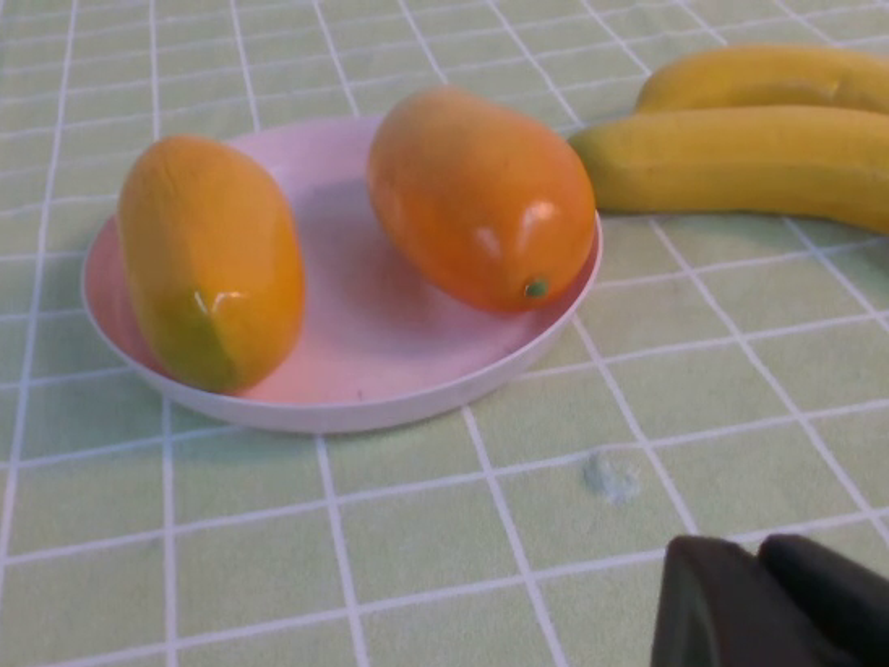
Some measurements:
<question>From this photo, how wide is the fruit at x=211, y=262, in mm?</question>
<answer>The true width of the fruit at x=211, y=262 is 56 mm.</answer>
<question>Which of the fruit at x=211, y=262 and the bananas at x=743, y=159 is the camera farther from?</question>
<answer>Between the fruit at x=211, y=262 and the bananas at x=743, y=159, the object deeper in the scene is the bananas.</answer>
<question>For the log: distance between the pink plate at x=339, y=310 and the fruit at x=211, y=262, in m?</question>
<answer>The actual distance between the pink plate at x=339, y=310 and the fruit at x=211, y=262 is close to 0.088 m.</answer>
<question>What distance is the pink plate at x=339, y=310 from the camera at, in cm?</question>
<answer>The pink plate at x=339, y=310 has a depth from the camera of 37.4 cm.</answer>
